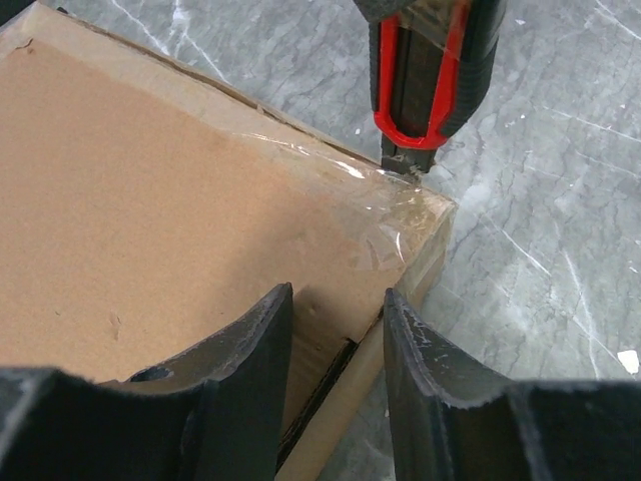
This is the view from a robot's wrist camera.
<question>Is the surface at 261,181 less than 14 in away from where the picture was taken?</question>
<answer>yes</answer>
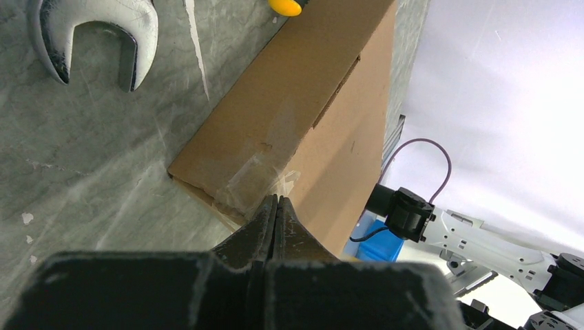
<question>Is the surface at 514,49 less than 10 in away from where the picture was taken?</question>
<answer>no</answer>
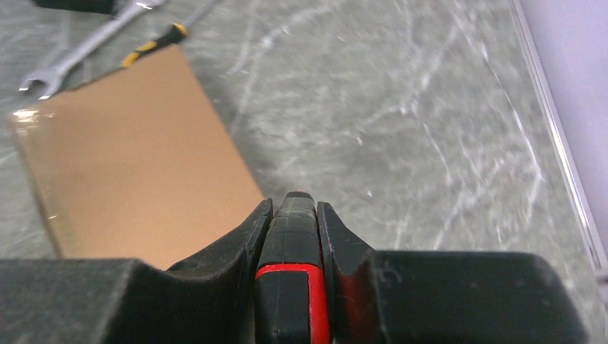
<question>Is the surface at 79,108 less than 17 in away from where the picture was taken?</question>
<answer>yes</answer>
